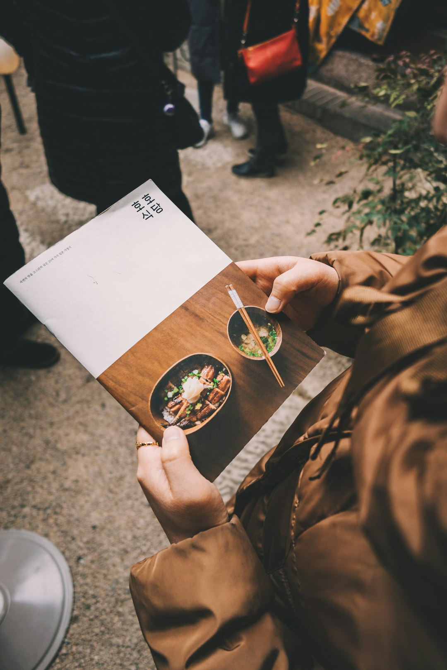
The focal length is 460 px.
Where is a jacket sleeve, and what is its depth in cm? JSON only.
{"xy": [352, 276], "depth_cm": 41.6}
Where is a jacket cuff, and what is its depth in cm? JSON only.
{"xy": [199, 589], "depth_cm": 31.9}
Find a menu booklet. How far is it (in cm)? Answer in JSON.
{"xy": [168, 325], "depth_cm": 37.7}
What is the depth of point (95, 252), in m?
0.377
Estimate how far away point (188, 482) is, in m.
0.337
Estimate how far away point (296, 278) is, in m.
0.401
